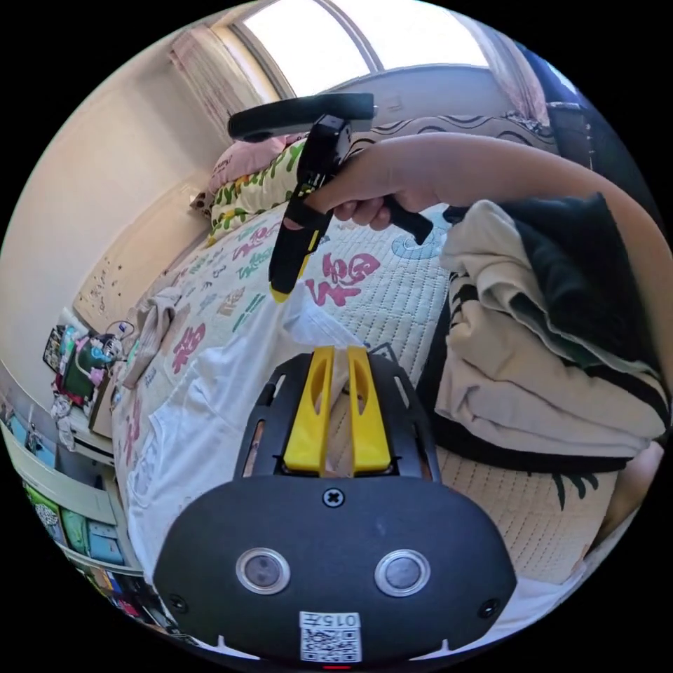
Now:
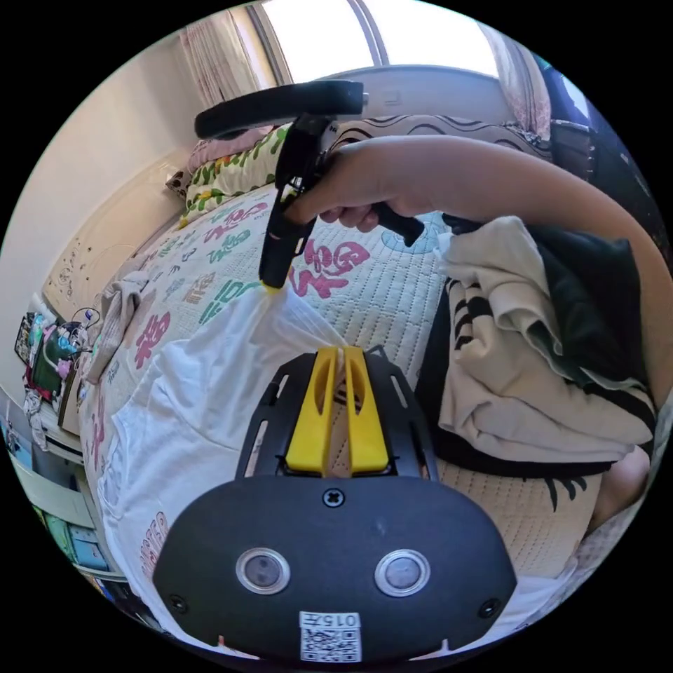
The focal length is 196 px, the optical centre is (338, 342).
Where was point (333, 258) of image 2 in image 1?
[348, 269]
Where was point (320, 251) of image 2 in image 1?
[336, 264]
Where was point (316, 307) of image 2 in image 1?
[332, 314]
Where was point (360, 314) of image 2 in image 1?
[370, 316]
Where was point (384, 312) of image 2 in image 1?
[392, 314]
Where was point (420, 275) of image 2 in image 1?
[426, 278]
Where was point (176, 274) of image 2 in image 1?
[208, 289]
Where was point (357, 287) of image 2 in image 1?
[369, 294]
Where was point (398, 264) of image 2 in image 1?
[405, 270]
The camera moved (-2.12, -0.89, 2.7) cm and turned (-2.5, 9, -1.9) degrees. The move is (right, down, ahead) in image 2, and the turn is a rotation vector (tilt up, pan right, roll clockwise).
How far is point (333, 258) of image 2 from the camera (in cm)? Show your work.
Match in image 1: (348, 269)
Lens distortion: small
Without the rotation = (348, 269) rotated by (2.5, -9, 1.9) degrees = (320, 259)
Disparity in x = 320 - 333 = -13 px
Pixels from centre = 320 - 338 = -18 px
Depth = (focal length * move right - pixels from centre * move ahead) / disparity = (196 * (-2.12) - (-18) * 2.7) / (-13) = (-415.52 - (-48.6)) / (-13) = -366.92 / (-13) = 28.2 cm
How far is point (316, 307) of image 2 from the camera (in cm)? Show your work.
Match in image 1: (332, 314)
Lens distortion: small
Without the rotation = (332, 314) rotated by (2.5, -9, 1.9) degrees = (302, 304)
Disparity in x = 302 - 316 = -14 px
Pixels from centre = 302 - 338 = -36 px
Depth = (focal length * move right - pixels from centre * move ahead) / disparity = (196 * (-2.12) - (-36) * 2.7) / (-14) = (-415.52 - (-97.2)) / (-14) = -318.32 / (-14) = 22.7 cm
